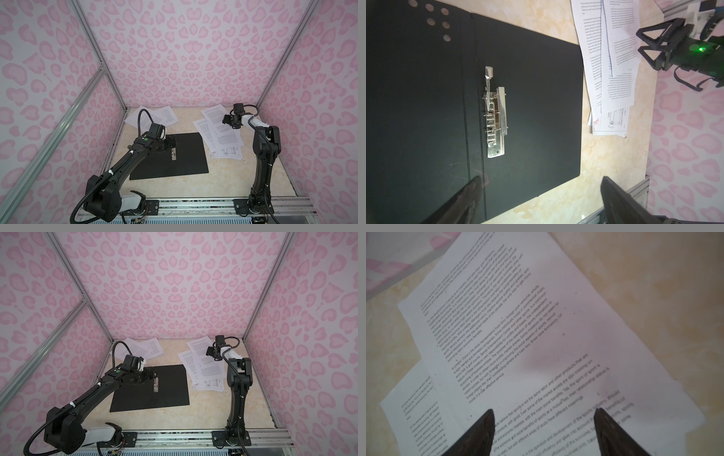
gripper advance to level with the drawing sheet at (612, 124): 27.9 cm
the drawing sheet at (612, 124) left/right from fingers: right 23.1 cm
